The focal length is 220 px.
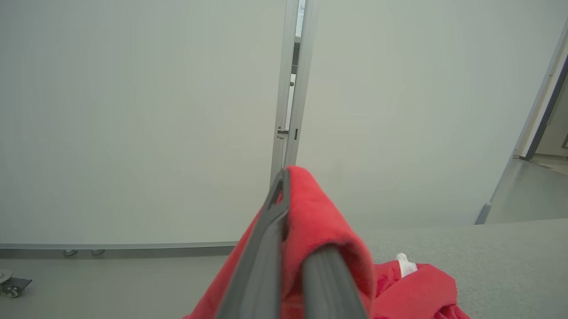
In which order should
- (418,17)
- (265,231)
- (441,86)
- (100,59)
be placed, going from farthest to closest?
(441,86), (418,17), (100,59), (265,231)

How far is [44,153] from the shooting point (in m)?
0.560

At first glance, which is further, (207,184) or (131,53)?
(207,184)

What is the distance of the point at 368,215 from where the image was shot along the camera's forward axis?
2.728 feet

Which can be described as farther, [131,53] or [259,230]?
[131,53]

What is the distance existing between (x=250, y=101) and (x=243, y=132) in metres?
0.093

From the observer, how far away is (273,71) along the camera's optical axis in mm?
609

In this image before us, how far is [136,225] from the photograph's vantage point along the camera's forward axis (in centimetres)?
67.7

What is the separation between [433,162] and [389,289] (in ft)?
2.382

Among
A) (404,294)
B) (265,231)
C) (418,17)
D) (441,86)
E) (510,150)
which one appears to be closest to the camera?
(265,231)

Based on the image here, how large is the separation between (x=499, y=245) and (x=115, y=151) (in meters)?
0.944

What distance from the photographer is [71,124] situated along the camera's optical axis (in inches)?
21.73

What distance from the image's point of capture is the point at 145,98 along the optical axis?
0.567 metres

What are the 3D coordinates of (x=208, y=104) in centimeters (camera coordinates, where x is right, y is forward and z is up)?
(-20.6, 60.3, 15.1)

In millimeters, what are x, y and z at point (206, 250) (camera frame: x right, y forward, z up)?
(-286, 807, -343)

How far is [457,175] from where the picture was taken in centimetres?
84.7

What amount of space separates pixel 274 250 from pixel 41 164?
2.719ft

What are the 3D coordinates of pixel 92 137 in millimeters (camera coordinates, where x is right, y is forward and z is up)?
(-512, 572, 58)

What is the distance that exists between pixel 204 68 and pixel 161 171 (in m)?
0.320

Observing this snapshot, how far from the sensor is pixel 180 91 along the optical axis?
57.8 cm

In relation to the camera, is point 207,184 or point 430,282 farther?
point 207,184

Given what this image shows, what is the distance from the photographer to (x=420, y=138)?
29.91 inches

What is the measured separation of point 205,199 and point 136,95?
35.2 centimetres
